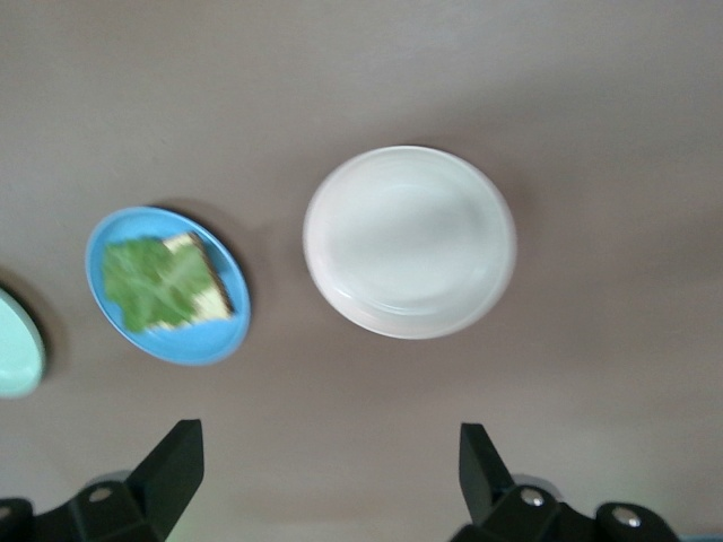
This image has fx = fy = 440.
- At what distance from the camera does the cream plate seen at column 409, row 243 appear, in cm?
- 43.3 centimetres
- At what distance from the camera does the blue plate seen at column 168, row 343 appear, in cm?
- 53.0 centimetres
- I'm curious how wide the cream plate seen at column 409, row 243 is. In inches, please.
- 8.0 inches
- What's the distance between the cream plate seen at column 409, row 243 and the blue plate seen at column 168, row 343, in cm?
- 32.0 centimetres
